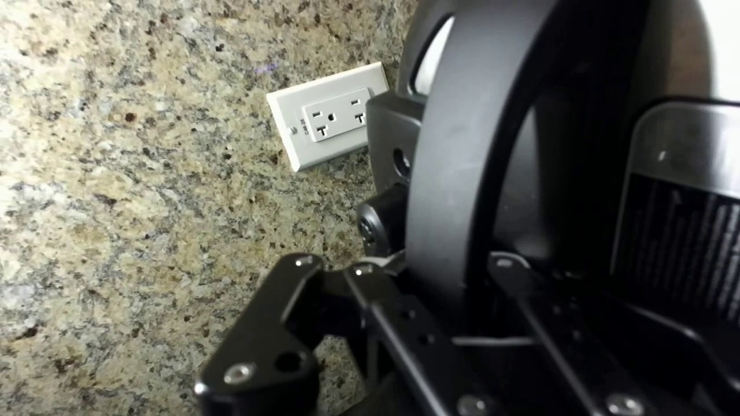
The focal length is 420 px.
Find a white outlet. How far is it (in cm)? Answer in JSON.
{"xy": [317, 107], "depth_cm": 38.6}
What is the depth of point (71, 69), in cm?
31.4
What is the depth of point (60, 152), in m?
0.32
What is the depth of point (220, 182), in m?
0.36
